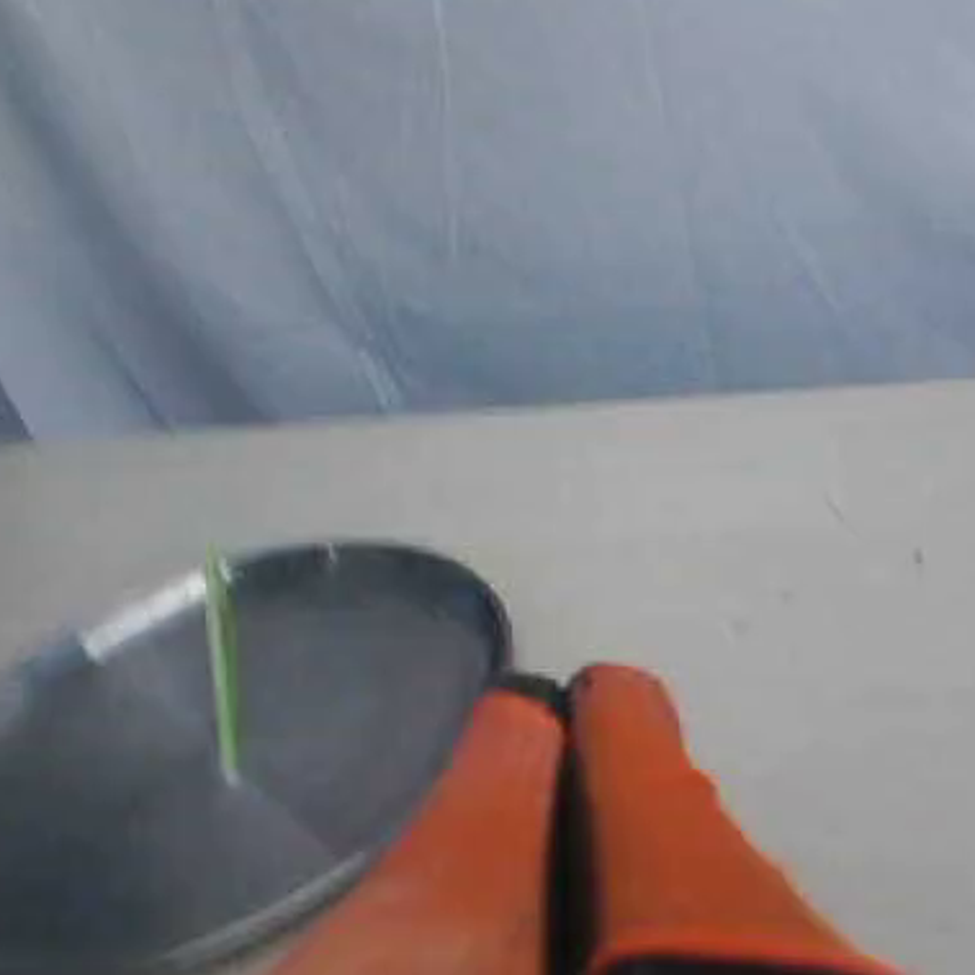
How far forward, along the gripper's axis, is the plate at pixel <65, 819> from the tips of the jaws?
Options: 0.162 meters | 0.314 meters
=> 0.314 meters
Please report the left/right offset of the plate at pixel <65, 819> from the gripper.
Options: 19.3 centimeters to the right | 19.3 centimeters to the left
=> 19.3 centimeters to the left
